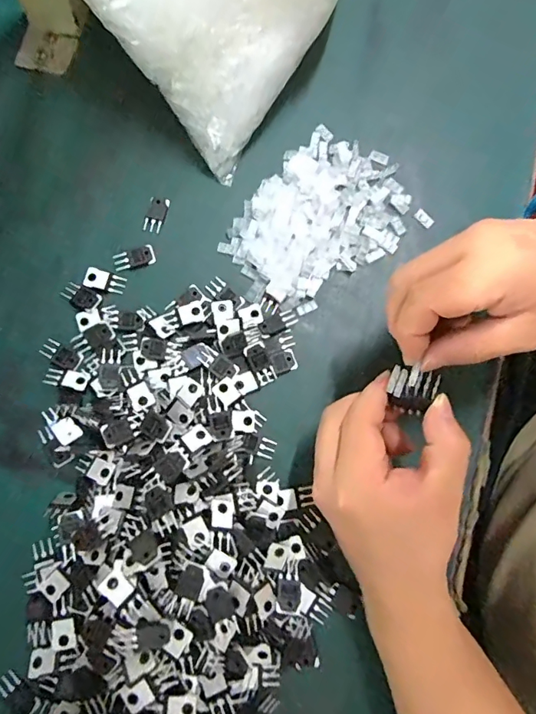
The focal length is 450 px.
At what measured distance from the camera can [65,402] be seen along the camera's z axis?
319mm

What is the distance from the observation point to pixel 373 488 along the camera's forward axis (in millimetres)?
248

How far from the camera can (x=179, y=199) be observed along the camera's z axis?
364mm

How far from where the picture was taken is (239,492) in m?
0.304

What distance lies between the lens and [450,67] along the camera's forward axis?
90.8cm

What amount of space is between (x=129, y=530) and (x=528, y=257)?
0.268 metres

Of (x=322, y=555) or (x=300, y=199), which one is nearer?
(x=322, y=555)

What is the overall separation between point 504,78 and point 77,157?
3.015ft

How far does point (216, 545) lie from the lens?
0.914ft

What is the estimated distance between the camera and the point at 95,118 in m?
0.363

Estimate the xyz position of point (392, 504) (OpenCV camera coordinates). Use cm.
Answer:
(6.7, 8.0, 24.8)

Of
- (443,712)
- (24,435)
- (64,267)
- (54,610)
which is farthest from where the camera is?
(64,267)

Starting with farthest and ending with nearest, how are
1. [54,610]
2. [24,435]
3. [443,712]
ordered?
[24,435] > [54,610] > [443,712]

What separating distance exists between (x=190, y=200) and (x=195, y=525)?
0.248m

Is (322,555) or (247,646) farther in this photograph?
(322,555)

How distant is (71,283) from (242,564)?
0.241 meters

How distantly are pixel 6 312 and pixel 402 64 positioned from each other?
0.919 meters

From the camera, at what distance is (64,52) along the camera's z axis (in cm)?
38.7

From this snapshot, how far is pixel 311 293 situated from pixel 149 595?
23.5cm

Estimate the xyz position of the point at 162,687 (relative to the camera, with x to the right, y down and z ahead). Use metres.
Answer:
(-0.063, 0.197, 0.266)

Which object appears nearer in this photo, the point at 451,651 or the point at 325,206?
the point at 451,651

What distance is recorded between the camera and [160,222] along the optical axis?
14.16 inches

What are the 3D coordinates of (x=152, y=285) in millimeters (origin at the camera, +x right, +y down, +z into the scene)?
(-90, -56, 348)
